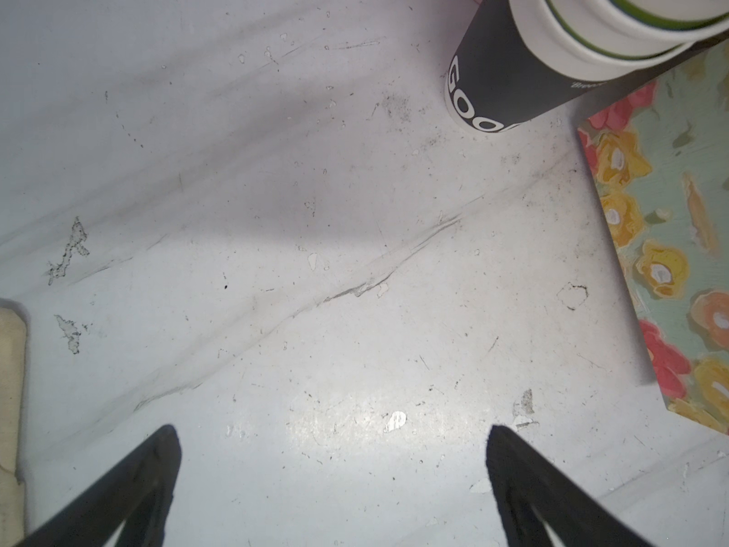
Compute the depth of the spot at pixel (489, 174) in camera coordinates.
24.1 centimeters.
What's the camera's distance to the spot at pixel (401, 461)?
The depth is 24.0 centimeters.
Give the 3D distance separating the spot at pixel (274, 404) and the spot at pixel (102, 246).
Just about 16.1 centimeters.
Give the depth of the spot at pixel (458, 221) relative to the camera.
I'd say 23.9 centimeters.
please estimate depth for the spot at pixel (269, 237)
Its depth is about 21.8 centimeters.
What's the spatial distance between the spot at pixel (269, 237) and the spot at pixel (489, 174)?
They're about 17.1 centimeters apart.
